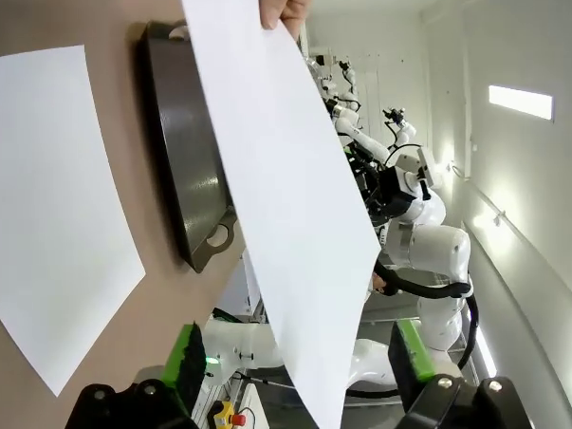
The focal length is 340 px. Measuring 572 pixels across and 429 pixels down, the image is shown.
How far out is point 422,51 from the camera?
4392mm

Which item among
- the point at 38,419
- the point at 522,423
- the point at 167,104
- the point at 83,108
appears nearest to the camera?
the point at 522,423

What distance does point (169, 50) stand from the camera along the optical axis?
0.482 meters

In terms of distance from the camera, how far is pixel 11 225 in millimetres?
219

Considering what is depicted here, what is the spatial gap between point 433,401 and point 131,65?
47.2 centimetres

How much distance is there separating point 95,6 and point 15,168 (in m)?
0.222

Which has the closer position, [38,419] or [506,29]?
[38,419]

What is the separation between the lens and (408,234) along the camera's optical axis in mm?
668

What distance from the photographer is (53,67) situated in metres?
0.259

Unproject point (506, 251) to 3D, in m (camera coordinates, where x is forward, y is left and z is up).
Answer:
(2.776, -2.096, -0.340)

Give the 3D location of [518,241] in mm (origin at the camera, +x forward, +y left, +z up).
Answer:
(2530, -2054, -231)

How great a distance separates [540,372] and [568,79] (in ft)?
7.314

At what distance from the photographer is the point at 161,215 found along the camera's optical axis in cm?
47.8

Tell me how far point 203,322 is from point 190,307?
0.060 metres

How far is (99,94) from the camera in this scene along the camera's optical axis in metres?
0.336

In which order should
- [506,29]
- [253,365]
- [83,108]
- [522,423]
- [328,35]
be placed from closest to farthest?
[522,423], [83,108], [253,365], [506,29], [328,35]

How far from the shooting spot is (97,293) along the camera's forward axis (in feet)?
1.068

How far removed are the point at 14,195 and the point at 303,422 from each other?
335.1cm

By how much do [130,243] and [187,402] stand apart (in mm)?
336

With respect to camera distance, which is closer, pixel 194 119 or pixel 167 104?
pixel 167 104

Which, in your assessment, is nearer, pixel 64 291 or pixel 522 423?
pixel 522 423

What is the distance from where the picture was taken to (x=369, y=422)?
284.3cm

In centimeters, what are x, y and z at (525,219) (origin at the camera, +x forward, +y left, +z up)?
(242.3, -204.1, -3.6)
